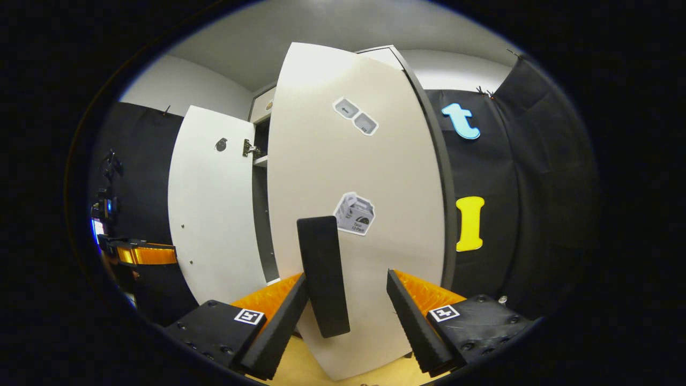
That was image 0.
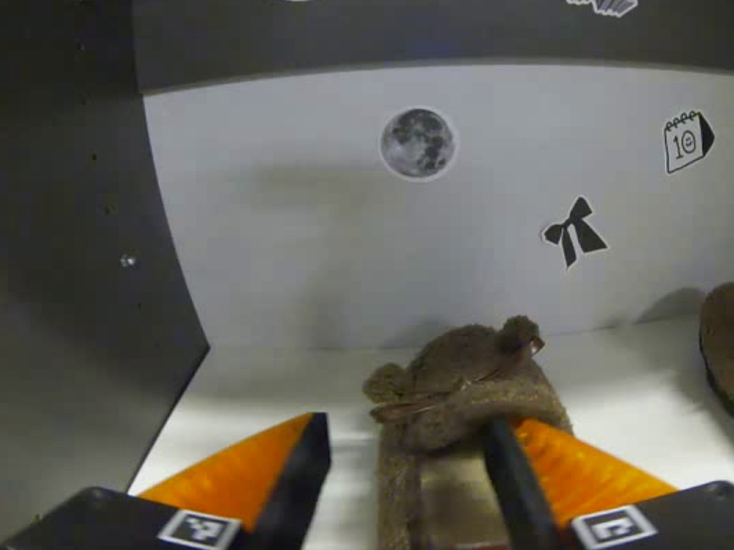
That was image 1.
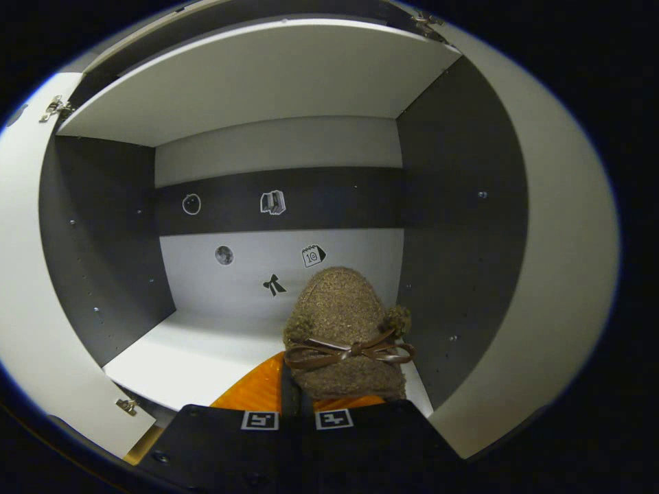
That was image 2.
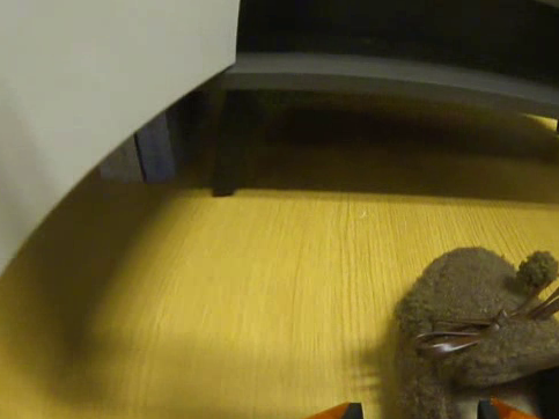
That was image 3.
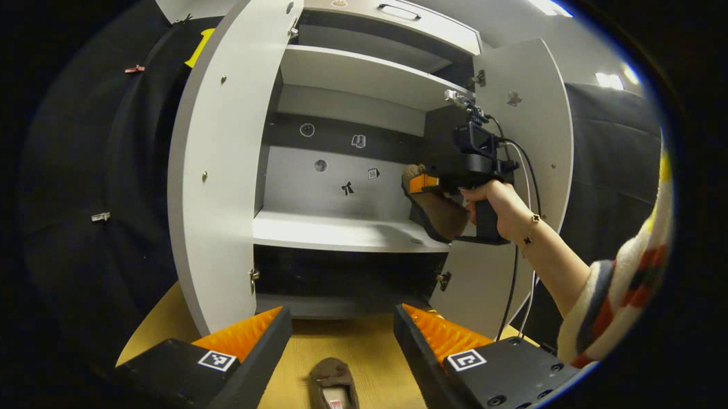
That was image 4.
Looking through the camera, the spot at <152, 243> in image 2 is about 33.7cm away.
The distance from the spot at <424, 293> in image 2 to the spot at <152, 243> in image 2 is 50.4cm.
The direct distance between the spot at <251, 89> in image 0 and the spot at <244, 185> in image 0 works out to 225.4cm.
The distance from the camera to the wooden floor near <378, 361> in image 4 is 41.2cm.
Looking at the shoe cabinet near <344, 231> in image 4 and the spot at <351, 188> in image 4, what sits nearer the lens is the shoe cabinet near <344, 231> in image 4.
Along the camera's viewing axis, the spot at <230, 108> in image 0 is 134.2cm out.
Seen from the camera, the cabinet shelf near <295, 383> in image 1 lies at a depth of 27.8cm.
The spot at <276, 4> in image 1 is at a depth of 19.0cm.
